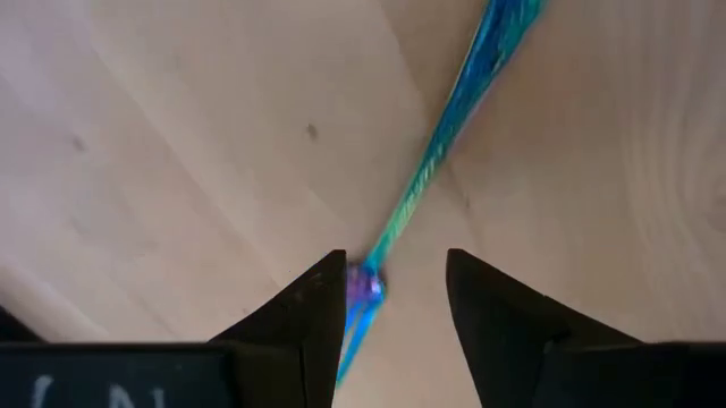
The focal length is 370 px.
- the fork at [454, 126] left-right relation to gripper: right
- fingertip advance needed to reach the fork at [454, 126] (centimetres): 1.2
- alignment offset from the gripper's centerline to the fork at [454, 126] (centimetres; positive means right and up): (1.6, 4.1)
